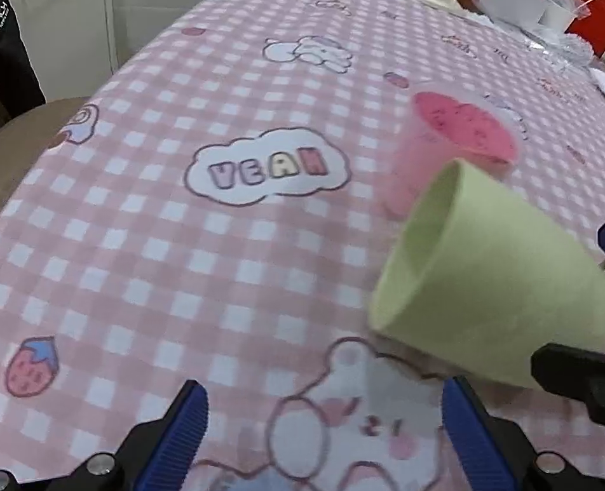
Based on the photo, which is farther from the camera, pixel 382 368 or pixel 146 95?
pixel 146 95

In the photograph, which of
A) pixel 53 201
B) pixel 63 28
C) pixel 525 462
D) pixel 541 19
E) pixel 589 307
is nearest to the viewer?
pixel 525 462

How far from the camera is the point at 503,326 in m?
0.120

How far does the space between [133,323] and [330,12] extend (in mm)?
394

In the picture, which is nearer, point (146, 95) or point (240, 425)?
point (240, 425)

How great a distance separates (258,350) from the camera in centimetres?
16.1

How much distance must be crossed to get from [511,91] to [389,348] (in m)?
0.353

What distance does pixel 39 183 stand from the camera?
7.50 inches

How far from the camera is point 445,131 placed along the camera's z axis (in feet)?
0.557

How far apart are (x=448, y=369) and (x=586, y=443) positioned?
0.101 m

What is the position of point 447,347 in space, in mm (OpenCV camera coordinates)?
(53, 37, 133)

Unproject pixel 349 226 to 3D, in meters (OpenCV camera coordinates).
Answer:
(0.025, -0.010, 0.208)

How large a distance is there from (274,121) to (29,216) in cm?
16.2

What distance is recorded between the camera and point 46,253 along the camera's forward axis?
0.168 m

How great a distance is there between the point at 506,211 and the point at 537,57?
1.824ft

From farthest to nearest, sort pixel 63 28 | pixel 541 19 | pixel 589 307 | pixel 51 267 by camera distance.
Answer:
pixel 63 28 > pixel 541 19 > pixel 51 267 > pixel 589 307

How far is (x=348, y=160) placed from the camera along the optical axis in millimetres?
240

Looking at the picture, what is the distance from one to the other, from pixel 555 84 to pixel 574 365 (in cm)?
51.9

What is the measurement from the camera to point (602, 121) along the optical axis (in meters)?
0.413

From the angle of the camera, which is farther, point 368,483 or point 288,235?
point 288,235

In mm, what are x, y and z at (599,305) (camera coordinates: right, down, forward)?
(114, 21, 118)

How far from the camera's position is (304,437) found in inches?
5.60

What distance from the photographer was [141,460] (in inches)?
2.92
